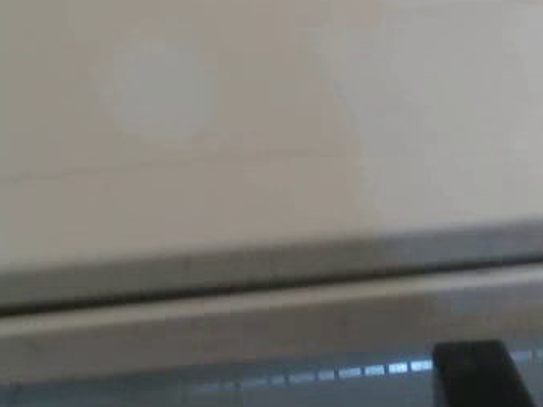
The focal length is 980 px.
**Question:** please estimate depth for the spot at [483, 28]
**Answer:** 20.6 centimeters

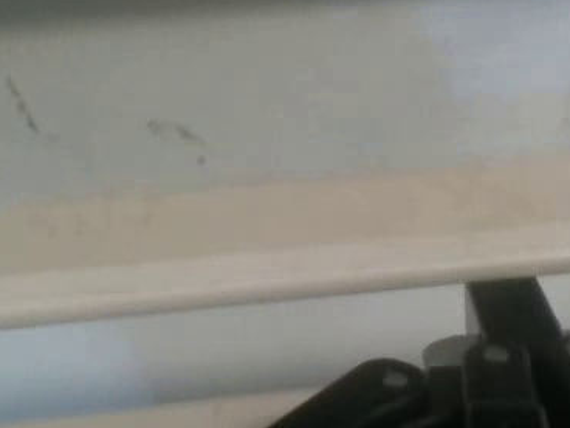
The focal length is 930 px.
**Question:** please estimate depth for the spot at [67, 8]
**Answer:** 39.9 centimeters

